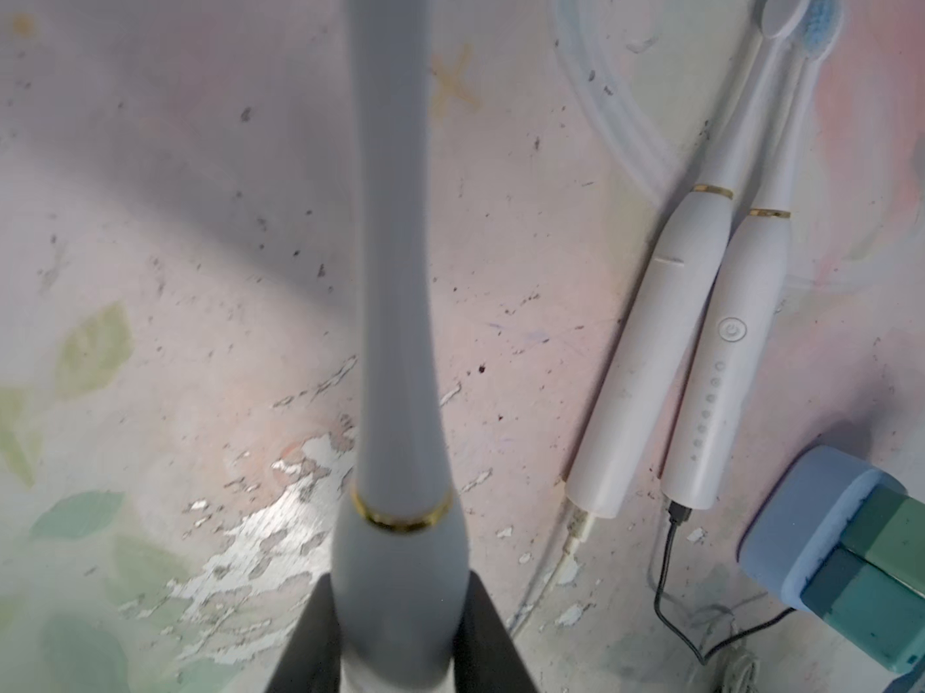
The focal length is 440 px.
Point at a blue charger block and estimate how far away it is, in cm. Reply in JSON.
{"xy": [804, 519], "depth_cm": 26.8}
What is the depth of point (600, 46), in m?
0.15
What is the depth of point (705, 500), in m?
0.22
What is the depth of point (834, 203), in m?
0.22
